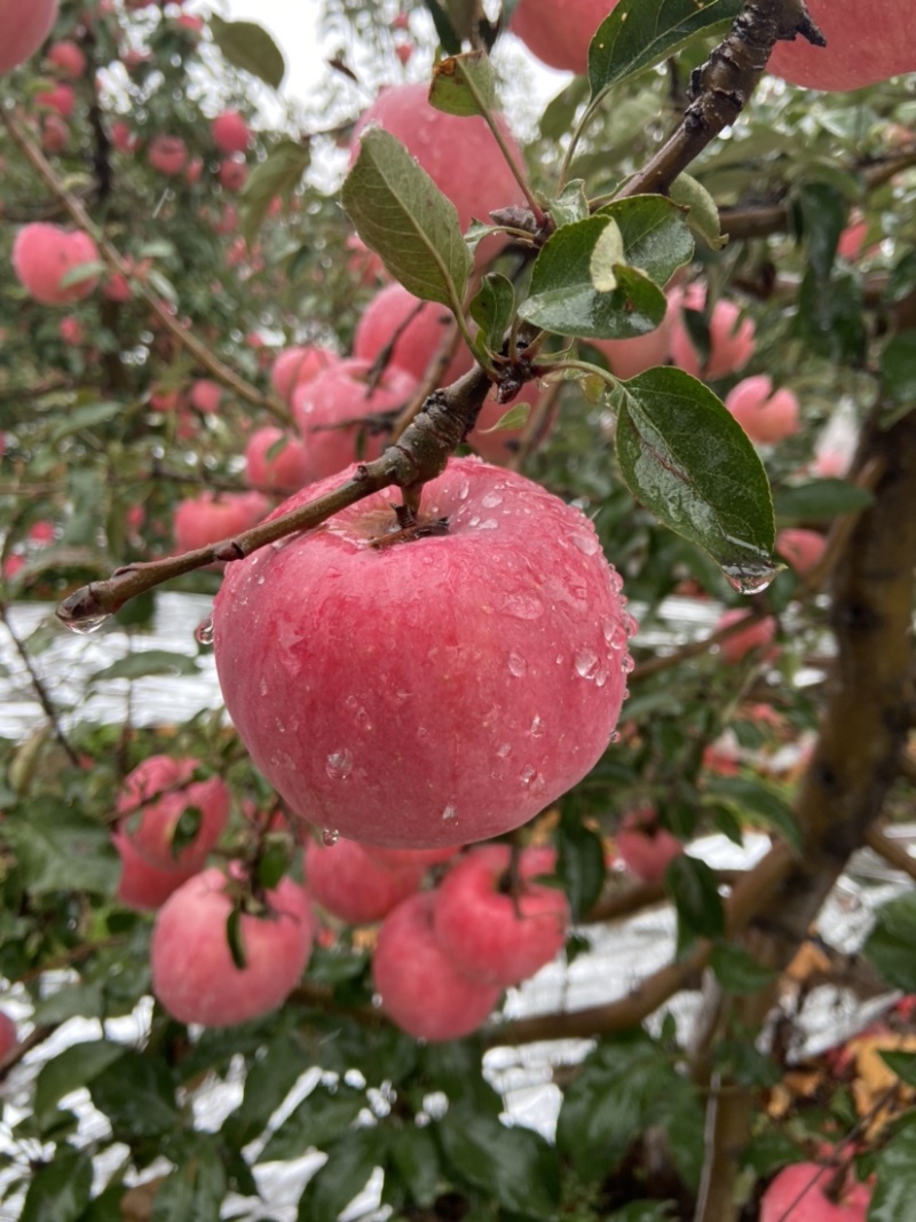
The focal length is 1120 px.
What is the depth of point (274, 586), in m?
0.248
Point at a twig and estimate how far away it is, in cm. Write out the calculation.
Pixel: (310, 514)
Edge pixels: (69, 624), (487, 389)
Size in pixels = √((487 - 69)² + (624 - 389)²) = 480 px
True size ≈ 9.5 cm
Distance = focal length · true size / size in pixels = 1120 · 9.5 / 480 = 22.2 cm
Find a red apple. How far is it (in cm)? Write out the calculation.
Pixel: (425, 660)
Edge pixels: (231, 711), (623, 608)
Size in pixels = √((623 - 231)² + (711 - 608)²) = 405 px
True size ≈ 8.9 cm
Distance = focal length · true size / size in pixels = 1120 · 8.9 / 405 = 24.6 cm
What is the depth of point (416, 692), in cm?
23.8
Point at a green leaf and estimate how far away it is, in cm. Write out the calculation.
Pixel: (696, 472)
Edge pixels: (636, 379), (767, 580)
Size in pixels = √((767 - 636)² + (580 - 379)²) = 240 px
True size ≈ 4.6 cm
Distance = focal length · true size / size in pixels = 1120 · 4.6 / 240 = 21.5 cm
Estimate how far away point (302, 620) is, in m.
0.241
